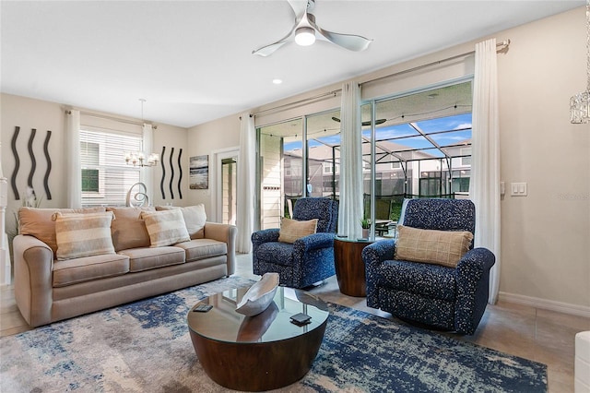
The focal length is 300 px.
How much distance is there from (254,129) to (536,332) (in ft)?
15.1

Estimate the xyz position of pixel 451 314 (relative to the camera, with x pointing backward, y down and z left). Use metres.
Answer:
(-2.09, 0.82, -1.10)

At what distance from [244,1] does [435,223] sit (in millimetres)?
2540

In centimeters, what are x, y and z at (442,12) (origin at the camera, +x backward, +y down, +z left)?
(-261, -161, -129)

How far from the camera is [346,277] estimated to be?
3092 mm

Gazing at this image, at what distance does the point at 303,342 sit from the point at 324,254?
1.84 meters

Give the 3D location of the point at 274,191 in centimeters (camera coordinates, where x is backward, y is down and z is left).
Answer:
(-543, -9, 38)

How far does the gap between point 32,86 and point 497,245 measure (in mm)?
6179

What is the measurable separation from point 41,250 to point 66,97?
353 cm

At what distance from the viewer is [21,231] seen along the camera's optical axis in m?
2.82

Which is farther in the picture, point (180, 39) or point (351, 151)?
point (351, 151)

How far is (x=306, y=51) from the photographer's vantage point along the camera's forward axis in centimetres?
331

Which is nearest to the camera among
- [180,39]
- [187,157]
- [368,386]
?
[368,386]

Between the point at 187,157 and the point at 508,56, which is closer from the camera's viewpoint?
the point at 508,56

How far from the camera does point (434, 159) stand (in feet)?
12.0

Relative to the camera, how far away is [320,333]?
1702mm

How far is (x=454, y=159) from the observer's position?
3420 millimetres

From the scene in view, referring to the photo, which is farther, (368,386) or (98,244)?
(98,244)

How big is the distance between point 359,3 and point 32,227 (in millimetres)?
3557

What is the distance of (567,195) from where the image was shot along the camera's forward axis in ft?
8.62

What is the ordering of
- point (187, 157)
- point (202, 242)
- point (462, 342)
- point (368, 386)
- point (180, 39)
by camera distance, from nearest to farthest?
point (368, 386)
point (462, 342)
point (180, 39)
point (202, 242)
point (187, 157)

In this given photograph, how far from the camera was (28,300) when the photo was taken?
2.32 metres

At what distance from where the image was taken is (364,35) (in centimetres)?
301
